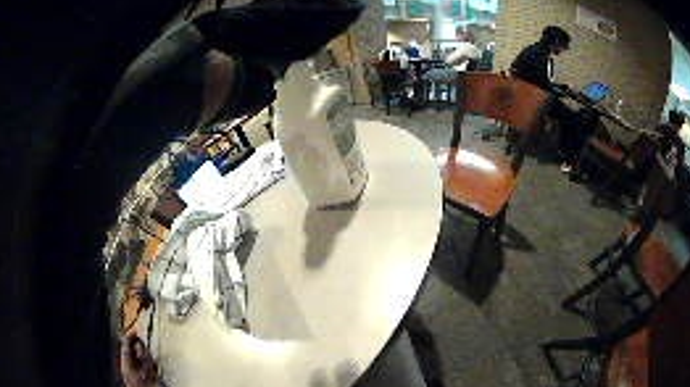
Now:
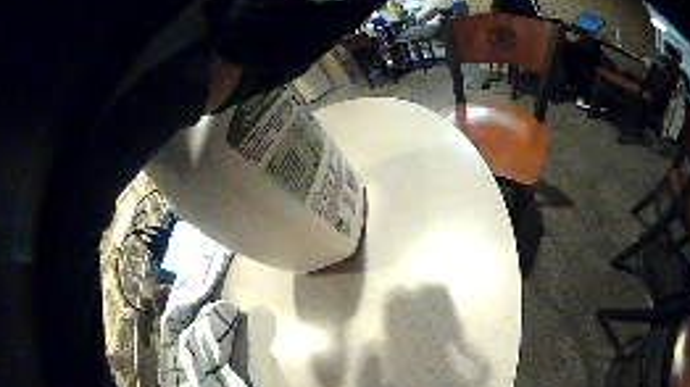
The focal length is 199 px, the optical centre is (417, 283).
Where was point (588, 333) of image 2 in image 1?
[532, 360]
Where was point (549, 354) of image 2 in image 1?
[490, 375]
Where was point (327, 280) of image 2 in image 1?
[330, 213]
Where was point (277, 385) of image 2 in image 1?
[266, 276]
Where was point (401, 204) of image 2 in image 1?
[386, 186]
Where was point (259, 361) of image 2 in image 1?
[255, 263]
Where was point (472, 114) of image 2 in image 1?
[461, 156]
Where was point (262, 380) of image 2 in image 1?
[252, 274]
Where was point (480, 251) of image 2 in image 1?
[424, 212]
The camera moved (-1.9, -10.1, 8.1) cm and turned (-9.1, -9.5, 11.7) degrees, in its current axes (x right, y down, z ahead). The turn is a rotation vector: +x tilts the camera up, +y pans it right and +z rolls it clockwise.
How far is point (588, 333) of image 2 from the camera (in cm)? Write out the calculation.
In image 1: (532, 360)
Lens distortion: too large to triangulate
Estimated depth ≈ 68.2 cm
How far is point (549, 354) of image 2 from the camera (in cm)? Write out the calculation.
In image 1: (490, 375)
Lens distortion: too large to triangulate
Estimated depth ≈ 71.1 cm
